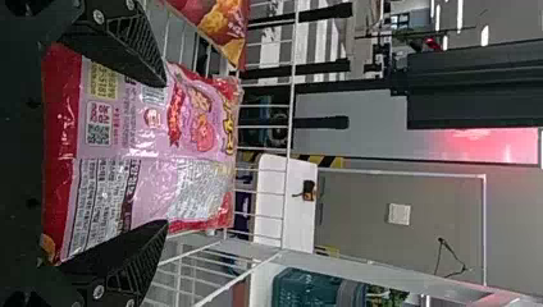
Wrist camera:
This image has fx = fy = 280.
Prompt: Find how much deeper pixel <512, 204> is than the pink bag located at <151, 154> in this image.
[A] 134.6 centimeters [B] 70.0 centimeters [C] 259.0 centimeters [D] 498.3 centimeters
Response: A

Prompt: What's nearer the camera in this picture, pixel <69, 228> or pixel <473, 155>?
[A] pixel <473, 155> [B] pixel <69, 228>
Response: B

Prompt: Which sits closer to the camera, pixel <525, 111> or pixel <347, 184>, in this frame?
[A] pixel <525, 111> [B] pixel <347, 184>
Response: A

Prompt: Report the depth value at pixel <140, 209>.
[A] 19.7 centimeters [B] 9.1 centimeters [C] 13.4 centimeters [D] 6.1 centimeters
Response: A

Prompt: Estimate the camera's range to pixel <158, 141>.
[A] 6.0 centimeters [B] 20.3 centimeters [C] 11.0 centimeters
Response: B

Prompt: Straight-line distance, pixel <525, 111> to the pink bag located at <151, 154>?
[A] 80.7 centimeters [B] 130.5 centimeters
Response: B

